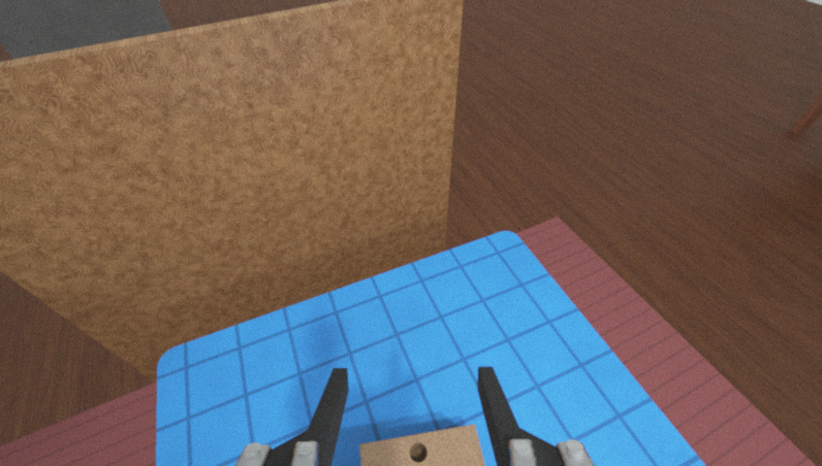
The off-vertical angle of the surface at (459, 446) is 90°.
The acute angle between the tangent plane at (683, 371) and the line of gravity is 90°.
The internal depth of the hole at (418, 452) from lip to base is 18 millimetres.
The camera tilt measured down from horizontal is 48°.
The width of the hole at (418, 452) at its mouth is 14 millimetres.
